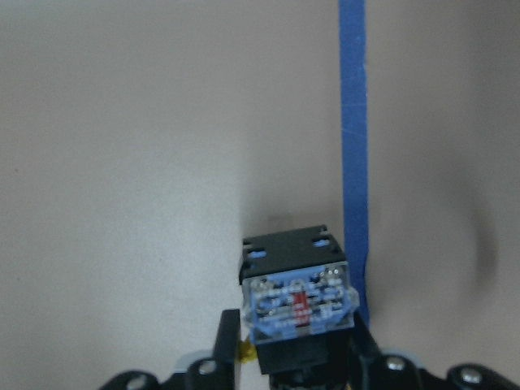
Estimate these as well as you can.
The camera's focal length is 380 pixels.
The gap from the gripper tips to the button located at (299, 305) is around 4.5 centimeters.
